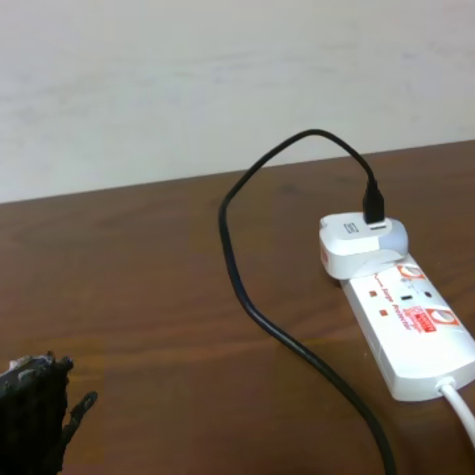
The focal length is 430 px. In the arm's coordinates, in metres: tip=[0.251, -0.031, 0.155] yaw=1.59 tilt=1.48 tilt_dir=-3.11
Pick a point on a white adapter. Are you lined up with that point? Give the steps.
White adapter: pixel (359, 244)
Spot straight below the gripper: below the picture
Gap right in the picture ≈ 0.058 m
Gap up in the picture ≈ 0.226 m
Picture right, in the arm's axes = (cos(yaw), sin(yaw)) = (cos(1.59), sin(1.59)) = (-0.019, 1.000)
Picture up, in the arm's axes = (-sin(yaw), cos(yaw)) = (-1.000, -0.019)
Move = gap right × picture right + gap up × picture up = 0.058 × (-0.019, 1.000) + 0.226 × (-1.000, -0.019) = (-0.227, 0.054) m
Target = tip + move = (0.251, -0.031) + (-0.227, 0.054) = (0.024, 0.023) m
Distance to move = √((-0.227)² + 0.054²) = 0.233 m
Lined up (within 0.02 m)? 0.233 ≥ 0.02, so no
